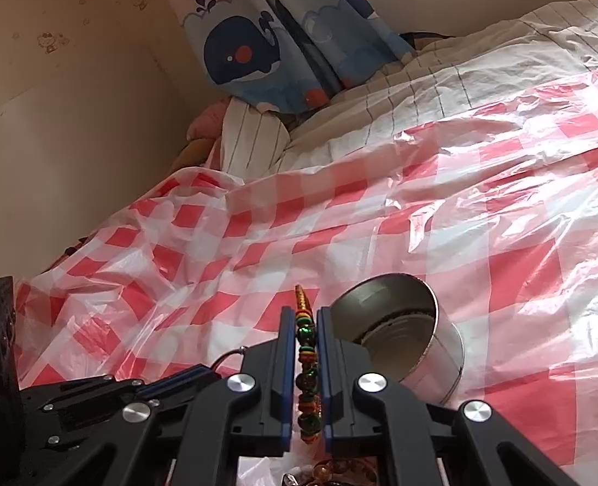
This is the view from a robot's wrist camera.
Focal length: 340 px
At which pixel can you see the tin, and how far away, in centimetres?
(x=435, y=362), 16.4 cm
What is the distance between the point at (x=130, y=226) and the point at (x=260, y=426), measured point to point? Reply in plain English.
~61.8 cm
